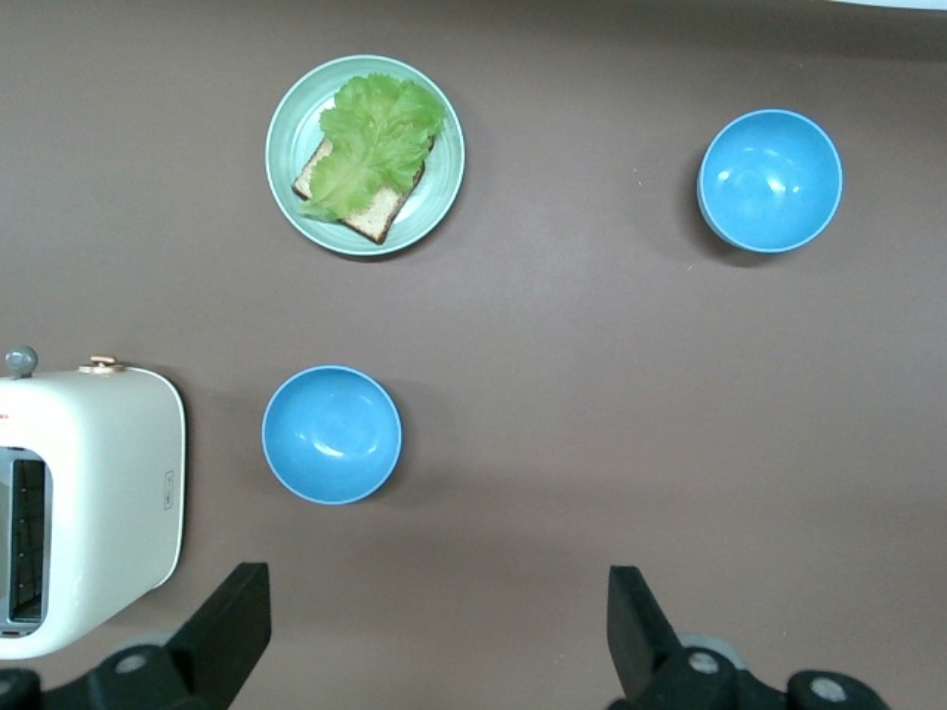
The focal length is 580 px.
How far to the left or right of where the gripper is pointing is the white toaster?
left: 30 cm
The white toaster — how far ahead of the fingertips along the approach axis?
about 30 cm
